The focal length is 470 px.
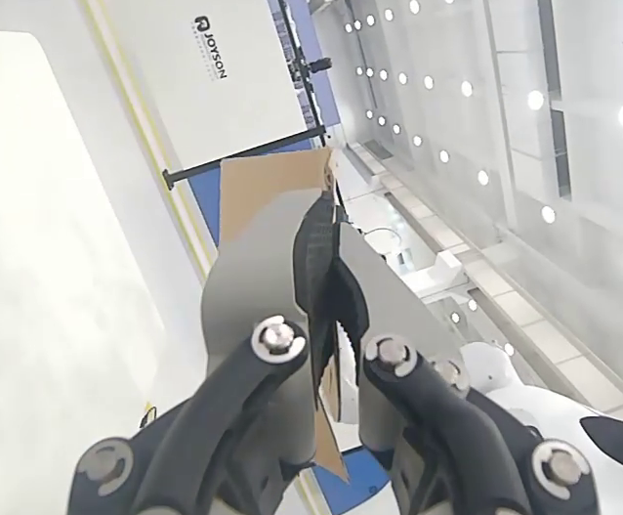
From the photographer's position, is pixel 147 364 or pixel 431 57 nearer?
pixel 147 364

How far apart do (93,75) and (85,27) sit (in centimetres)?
33.8

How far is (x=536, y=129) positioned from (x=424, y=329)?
6.952 metres

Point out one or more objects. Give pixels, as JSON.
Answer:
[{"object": "carton", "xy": [267, 187]}]

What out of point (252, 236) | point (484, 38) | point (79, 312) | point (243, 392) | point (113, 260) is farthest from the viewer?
point (484, 38)

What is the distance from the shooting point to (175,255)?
318.7cm

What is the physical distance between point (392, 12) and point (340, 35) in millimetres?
1074

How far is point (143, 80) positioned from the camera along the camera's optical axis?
3.101 metres

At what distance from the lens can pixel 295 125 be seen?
10.654 feet

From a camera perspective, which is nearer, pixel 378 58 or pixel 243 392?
pixel 243 392

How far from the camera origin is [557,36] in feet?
17.193

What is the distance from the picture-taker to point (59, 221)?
677 mm

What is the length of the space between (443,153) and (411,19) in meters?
2.491

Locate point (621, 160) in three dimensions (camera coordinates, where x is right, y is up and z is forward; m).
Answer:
(3.461, 1.072, 4.930)

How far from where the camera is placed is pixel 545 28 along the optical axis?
5369 millimetres

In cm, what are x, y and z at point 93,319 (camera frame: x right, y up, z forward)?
(-31.7, -8.9, 69.7)

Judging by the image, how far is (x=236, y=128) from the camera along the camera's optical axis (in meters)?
3.250

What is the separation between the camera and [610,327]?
18.282ft
